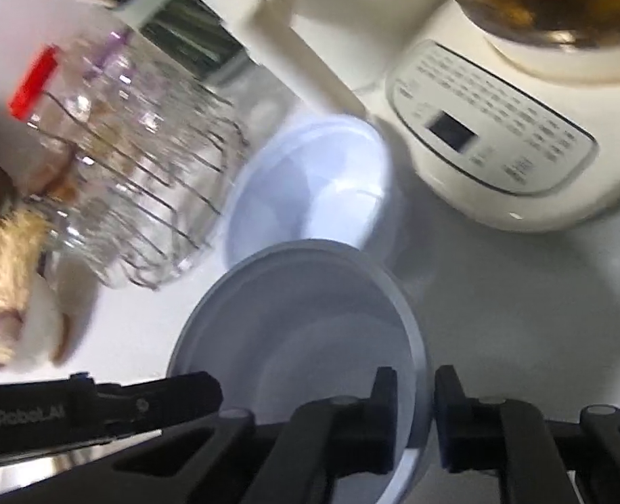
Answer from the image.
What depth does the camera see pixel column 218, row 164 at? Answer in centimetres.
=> Somewhere near 41.3 centimeters.
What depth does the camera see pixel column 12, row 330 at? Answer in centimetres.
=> Somewhere near 43.3 centimeters.
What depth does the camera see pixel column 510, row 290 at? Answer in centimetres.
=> Somewhere near 22.6 centimeters.
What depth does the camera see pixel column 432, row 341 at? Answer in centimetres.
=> Somewhere near 24.3 centimeters.
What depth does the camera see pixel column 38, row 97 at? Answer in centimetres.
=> Somewhere near 46.8 centimeters.
